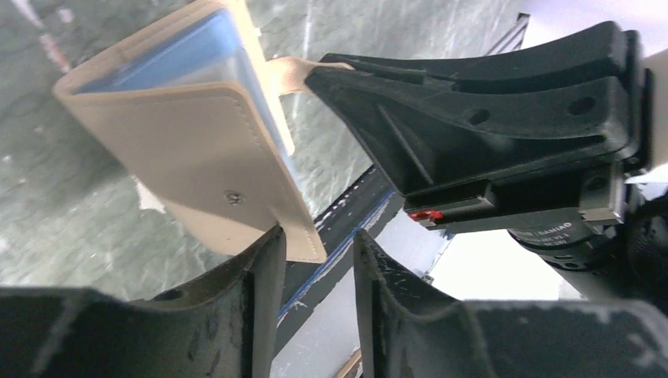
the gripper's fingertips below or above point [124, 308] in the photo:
above
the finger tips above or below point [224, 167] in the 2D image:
below
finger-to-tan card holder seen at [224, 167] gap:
4.9 cm
